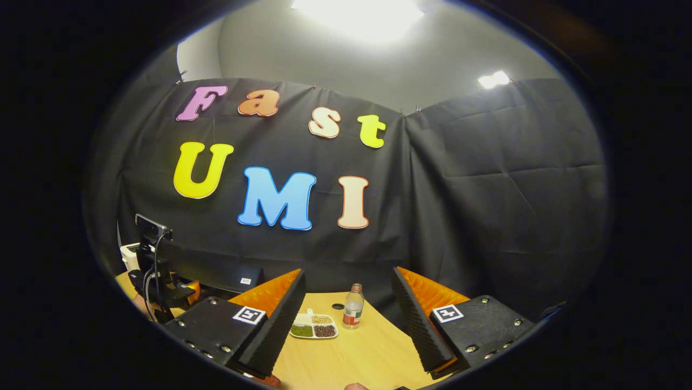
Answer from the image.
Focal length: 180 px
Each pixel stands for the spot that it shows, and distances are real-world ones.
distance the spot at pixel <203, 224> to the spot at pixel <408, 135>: 125.0 cm.
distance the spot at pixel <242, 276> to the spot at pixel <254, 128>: 70.7 cm.
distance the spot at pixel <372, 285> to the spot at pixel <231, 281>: 66.0 cm.
